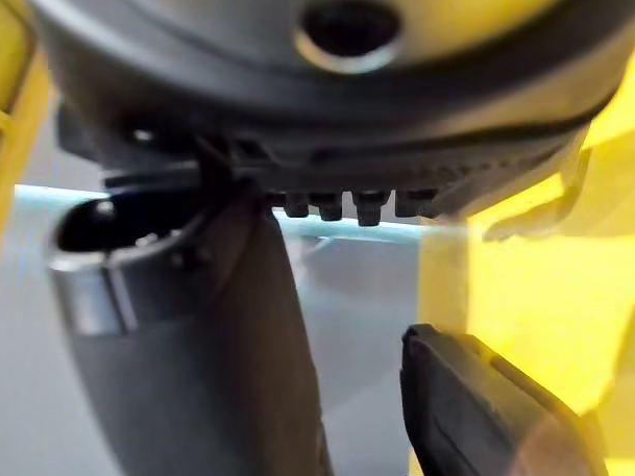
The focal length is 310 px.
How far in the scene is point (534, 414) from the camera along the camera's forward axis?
0.065 metres

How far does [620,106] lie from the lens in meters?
0.078

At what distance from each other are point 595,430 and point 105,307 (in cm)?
9.8

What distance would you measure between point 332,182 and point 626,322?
3.12 inches

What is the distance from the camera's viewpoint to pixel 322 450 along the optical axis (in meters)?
0.085

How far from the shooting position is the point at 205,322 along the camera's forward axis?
0.051 m

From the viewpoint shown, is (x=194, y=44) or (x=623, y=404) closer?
(x=194, y=44)

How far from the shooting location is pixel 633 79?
7.5cm

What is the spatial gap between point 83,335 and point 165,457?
0.028m

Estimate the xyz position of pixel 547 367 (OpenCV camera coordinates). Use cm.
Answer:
(5.6, 3.2, 7.5)

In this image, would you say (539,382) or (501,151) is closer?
(501,151)

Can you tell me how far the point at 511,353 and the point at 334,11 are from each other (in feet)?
0.285

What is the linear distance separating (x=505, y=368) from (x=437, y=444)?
2.7 cm

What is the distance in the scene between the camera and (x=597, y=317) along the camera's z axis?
0.067m

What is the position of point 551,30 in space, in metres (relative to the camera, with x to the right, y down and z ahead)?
(0.034, -0.030, 0.045)

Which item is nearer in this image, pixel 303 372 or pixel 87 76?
pixel 87 76

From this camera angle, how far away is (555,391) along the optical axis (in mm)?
74

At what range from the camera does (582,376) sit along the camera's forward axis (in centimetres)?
6.9

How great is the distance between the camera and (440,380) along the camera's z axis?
0.076 metres

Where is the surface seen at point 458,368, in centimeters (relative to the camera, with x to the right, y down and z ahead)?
(3.3, 3.0, 7.2)

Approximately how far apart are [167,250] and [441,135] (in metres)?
0.047
